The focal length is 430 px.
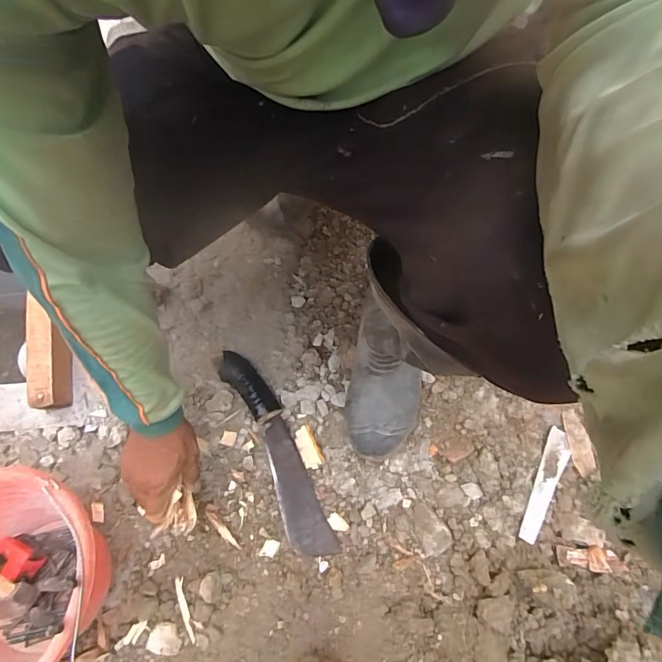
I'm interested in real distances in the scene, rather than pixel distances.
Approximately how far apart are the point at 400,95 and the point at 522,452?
0.490m

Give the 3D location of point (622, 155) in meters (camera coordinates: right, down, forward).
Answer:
(0.092, -0.055, 0.136)

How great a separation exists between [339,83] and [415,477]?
1.641 ft

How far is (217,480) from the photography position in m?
0.639

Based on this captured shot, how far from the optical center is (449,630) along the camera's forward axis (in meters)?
0.518

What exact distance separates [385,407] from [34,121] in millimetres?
501

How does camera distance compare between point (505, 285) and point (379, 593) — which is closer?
point (505, 285)

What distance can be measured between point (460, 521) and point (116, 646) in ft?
1.539

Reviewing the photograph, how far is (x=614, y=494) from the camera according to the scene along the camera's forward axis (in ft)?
0.293

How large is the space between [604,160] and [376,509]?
56.3cm

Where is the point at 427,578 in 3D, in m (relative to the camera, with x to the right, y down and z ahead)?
(0.126, 0.326, 0.570)

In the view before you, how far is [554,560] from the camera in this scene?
0.567m

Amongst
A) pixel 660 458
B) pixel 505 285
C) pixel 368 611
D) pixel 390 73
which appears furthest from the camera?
pixel 368 611

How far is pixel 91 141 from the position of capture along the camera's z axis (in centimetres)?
29.4

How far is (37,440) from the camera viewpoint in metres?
0.658

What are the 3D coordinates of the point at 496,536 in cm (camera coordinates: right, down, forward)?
(22.0, 27.2, 57.4)

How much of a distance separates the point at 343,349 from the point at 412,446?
18.3cm

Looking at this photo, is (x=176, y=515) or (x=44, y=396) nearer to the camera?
(x=176, y=515)

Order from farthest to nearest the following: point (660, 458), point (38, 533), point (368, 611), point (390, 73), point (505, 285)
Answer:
point (38, 533) → point (368, 611) → point (390, 73) → point (505, 285) → point (660, 458)

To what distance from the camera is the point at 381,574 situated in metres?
0.578

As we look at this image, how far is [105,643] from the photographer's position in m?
0.549

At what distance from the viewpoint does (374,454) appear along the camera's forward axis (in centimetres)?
59.3
